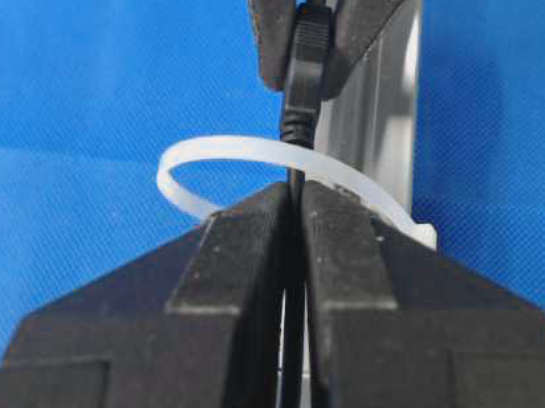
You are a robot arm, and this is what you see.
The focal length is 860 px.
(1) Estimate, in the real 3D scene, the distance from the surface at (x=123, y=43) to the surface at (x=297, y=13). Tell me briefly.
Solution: My estimate is 11.3 centimeters.
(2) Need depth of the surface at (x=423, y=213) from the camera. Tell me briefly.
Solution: It's about 23.6 centimeters away.
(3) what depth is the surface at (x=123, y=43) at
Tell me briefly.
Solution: It's 26.2 centimeters away.
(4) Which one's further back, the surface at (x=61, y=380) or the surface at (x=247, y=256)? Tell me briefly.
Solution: That's the surface at (x=247, y=256).
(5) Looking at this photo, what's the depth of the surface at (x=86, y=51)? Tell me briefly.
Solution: Its depth is about 26.1 centimeters.
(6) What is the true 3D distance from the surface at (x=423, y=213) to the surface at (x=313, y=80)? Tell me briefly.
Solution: About 8.9 centimeters, straight-line.
